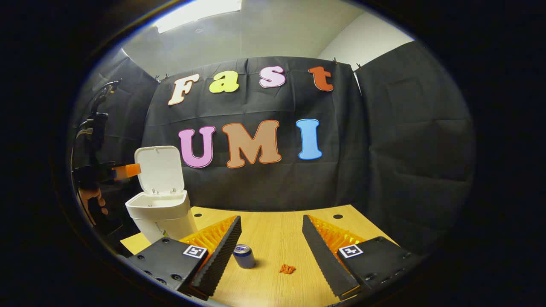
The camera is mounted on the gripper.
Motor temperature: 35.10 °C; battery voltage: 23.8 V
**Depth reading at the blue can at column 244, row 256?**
330 millimetres.

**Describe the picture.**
A fisheye view shows a gripper's two jaws over a wooden table with a few objects on it, in front of black cloth with colorful letters.

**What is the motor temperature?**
The motor temperature is 35.10 °C.

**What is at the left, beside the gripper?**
A white bin with its lid open

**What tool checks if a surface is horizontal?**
A spirit level

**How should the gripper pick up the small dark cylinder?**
Close the jaws gently around its sides and lift it straight up.

